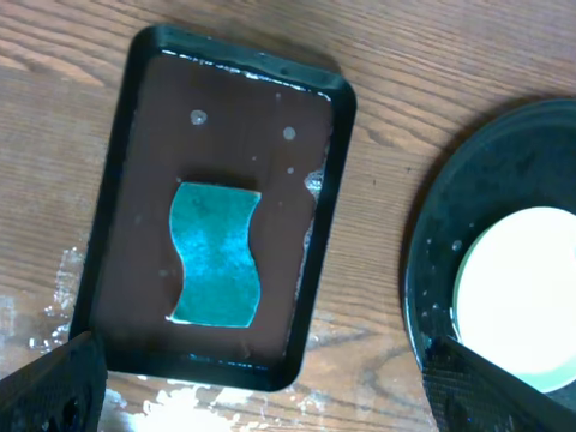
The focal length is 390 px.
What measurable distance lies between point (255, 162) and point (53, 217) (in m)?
0.178

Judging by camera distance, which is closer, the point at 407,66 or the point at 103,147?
the point at 103,147

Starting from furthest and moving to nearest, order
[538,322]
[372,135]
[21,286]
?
[538,322], [372,135], [21,286]

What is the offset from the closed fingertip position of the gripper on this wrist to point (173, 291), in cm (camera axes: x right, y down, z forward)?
(-9.4, 3.2, 24.2)

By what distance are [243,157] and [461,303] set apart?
10.14 inches

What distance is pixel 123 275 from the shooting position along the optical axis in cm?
32.6

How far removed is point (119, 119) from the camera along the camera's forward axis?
11.95 inches

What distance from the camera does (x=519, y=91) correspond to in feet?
1.376

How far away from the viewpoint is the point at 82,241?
1.052 feet

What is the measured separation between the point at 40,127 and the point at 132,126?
0.246ft

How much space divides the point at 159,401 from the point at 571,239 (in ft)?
1.459

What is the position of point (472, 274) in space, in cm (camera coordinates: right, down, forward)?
(18.3, 5.8, 39.8)

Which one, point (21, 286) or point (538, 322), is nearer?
point (21, 286)

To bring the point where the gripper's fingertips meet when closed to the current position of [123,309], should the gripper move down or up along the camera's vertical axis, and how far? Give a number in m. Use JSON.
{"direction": "down", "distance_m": 0.046}

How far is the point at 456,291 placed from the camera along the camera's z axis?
0.396m

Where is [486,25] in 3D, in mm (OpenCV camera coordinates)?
(202, -195, 407)

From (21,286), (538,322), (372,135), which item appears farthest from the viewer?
(538,322)

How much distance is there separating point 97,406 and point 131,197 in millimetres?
260

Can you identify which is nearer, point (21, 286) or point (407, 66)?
point (21, 286)

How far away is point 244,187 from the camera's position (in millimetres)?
348

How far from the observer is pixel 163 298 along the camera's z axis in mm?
335

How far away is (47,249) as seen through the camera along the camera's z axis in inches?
12.36

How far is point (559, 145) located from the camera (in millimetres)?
421

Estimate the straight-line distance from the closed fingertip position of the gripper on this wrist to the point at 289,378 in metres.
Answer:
0.265

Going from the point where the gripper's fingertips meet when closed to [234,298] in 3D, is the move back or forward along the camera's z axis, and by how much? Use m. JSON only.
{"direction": "forward", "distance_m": 0.252}

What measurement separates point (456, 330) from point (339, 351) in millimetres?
121

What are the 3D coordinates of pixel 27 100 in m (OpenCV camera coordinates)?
(-0.216, -0.096, 0.307)
